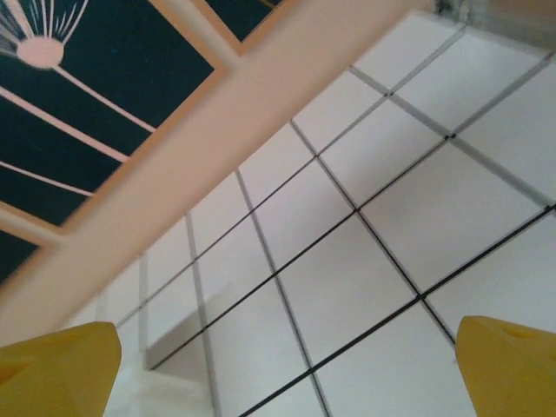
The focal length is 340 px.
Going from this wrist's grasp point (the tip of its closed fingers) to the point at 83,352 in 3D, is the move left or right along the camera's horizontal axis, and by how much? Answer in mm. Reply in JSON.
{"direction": "left", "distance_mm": 47}

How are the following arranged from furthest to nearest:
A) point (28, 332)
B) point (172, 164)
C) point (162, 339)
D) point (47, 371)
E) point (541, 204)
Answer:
point (28, 332) > point (172, 164) > point (162, 339) > point (541, 204) > point (47, 371)

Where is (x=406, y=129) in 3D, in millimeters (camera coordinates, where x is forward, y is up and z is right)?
(328, 80, 123)

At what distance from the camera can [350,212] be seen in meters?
0.318

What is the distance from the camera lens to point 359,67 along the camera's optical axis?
42.5 cm

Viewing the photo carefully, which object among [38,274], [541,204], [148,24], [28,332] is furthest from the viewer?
[28,332]

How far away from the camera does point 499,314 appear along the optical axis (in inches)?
8.14

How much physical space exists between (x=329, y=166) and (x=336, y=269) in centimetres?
12.2

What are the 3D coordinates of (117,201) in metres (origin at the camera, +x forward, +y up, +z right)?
(0.474, 0.014, -0.222)

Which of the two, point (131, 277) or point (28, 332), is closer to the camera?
point (131, 277)

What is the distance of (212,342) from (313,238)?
145mm

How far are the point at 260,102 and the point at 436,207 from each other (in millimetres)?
269

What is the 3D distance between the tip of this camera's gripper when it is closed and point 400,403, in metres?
0.167

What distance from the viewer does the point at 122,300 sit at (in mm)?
494

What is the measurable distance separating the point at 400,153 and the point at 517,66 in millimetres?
116

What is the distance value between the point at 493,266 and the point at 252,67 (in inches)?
13.16

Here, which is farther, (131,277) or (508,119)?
(131,277)

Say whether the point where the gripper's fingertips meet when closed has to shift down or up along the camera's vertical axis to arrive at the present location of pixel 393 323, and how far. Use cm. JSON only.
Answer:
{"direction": "down", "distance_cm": 4.5}

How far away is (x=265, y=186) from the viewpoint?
16.52 inches

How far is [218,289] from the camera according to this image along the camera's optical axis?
377 millimetres

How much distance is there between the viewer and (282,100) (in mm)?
451

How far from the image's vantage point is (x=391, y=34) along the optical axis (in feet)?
1.371

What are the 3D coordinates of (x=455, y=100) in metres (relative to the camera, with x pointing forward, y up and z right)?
(0.309, 0.101, 0.161)

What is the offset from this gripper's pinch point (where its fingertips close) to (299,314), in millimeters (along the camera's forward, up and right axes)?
(203, -54, 17)

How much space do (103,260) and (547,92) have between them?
1.865ft

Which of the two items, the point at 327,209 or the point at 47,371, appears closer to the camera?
the point at 47,371

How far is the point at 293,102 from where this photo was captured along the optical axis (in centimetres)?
45.6
